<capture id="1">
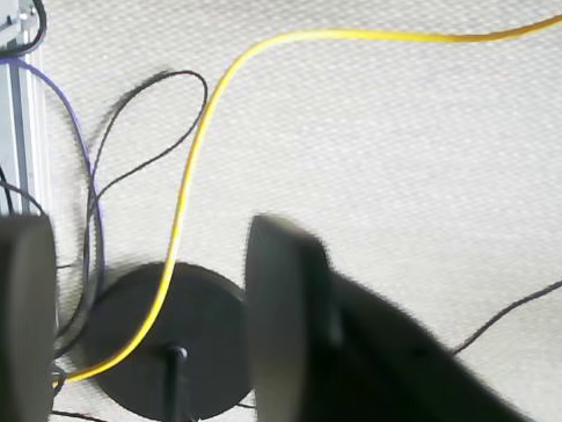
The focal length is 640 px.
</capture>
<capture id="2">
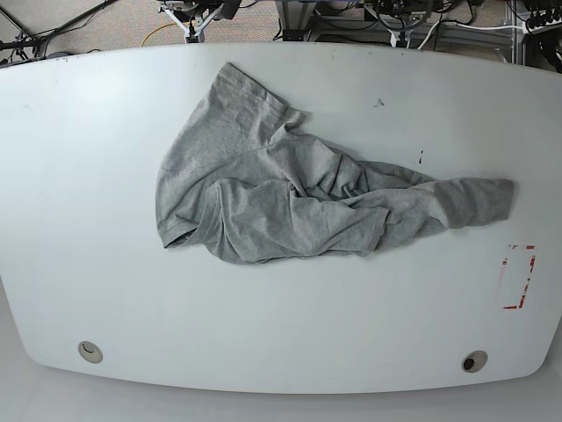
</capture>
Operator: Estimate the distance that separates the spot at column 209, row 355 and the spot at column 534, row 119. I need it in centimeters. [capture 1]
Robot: ~41.0 centimetres
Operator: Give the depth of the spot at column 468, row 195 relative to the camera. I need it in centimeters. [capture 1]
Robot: ~72.6 centimetres
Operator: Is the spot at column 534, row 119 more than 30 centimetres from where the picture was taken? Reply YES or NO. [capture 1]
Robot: YES
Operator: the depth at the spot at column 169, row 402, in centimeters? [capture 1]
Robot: ~67.4 centimetres
